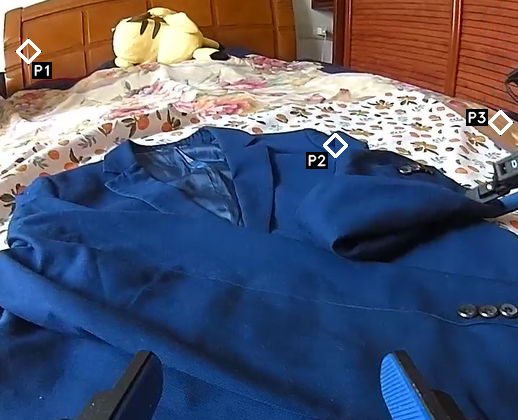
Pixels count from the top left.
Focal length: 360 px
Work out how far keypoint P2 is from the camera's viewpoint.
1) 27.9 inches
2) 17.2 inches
2

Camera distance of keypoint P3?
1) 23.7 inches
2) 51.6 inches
1

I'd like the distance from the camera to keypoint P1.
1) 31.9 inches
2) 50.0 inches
2

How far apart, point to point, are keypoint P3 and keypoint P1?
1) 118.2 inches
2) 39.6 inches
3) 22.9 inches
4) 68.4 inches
4

